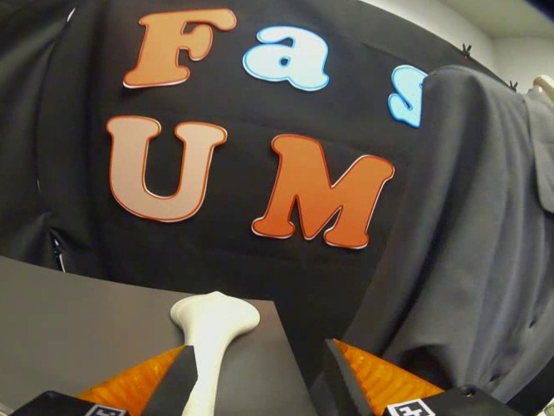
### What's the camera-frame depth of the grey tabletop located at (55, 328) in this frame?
The grey tabletop located at (55, 328) sits about 23.9 cm away.

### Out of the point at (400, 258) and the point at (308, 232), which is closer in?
Pretty sure it's the point at (400, 258).

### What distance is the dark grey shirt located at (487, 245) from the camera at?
13.5 cm from the camera.

